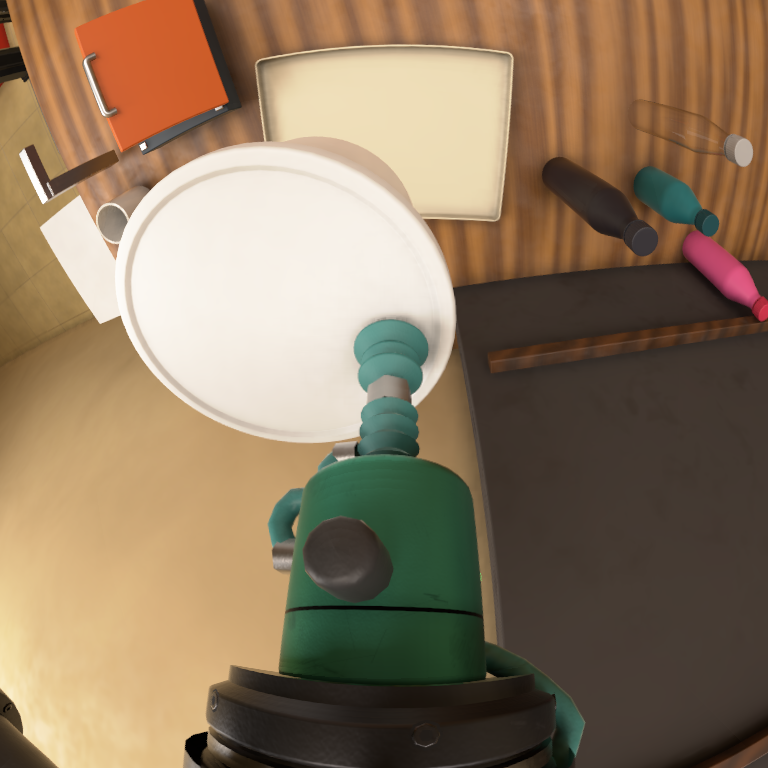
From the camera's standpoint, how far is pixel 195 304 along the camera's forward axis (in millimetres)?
115

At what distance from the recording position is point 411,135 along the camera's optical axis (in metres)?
0.44

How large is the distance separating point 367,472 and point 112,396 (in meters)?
1.21

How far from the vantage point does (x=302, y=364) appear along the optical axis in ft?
0.44

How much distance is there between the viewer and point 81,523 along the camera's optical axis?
0.62 metres

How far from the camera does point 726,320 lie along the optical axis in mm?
392

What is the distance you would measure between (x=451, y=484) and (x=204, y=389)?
0.383 ft

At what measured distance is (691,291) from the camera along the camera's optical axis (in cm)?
48.0

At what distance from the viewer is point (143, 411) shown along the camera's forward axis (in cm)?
84.2

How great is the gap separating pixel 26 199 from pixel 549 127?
84.48 inches

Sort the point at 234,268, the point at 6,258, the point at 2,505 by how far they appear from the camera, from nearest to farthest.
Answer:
the point at 234,268
the point at 2,505
the point at 6,258

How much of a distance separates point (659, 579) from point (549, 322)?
37.6 centimetres

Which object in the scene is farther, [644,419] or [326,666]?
[644,419]

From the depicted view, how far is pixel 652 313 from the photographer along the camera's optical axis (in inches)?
18.44

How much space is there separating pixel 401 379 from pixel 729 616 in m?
0.38

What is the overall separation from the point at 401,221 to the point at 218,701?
4.29 inches

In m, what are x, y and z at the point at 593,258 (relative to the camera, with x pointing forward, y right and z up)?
(0.562, 0.367, 0.220)

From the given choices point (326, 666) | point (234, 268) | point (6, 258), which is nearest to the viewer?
point (326, 666)

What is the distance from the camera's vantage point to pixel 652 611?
8.81 inches

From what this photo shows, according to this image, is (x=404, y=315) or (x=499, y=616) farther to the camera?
(x=499, y=616)

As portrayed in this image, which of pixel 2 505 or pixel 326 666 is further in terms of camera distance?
pixel 2 505

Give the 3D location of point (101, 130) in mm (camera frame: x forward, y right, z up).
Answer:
(392, -466, 418)

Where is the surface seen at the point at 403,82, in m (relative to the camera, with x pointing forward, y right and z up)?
(0.387, 0.026, 0.401)
